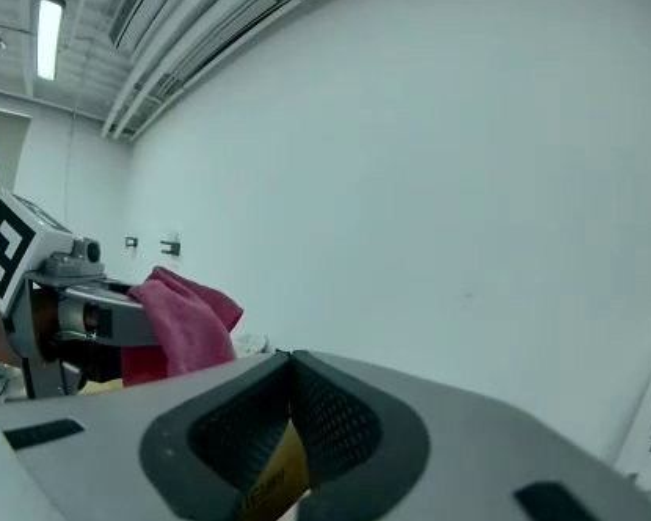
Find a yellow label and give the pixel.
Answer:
(272,480)

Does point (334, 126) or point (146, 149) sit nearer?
point (334, 126)

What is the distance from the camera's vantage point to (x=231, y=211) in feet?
3.872

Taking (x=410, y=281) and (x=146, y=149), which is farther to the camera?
(x=146, y=149)

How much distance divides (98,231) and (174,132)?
2.021 metres

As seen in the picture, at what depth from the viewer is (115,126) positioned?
224.9 cm

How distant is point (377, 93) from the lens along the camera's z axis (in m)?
0.773

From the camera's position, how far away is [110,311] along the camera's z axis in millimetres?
116

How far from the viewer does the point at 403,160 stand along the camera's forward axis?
0.735 m

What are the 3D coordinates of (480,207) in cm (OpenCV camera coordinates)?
(44.9, -14.1, 62.2)

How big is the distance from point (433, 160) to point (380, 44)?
1.897 ft

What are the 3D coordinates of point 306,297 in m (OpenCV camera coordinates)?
(-0.072, 0.145, 0.923)

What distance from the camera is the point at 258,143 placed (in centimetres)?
109.3

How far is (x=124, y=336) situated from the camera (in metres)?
0.121

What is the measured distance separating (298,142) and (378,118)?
0.365 meters

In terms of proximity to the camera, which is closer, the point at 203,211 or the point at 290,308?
the point at 290,308

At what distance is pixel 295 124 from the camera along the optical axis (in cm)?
97.0

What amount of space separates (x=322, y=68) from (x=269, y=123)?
37.6cm
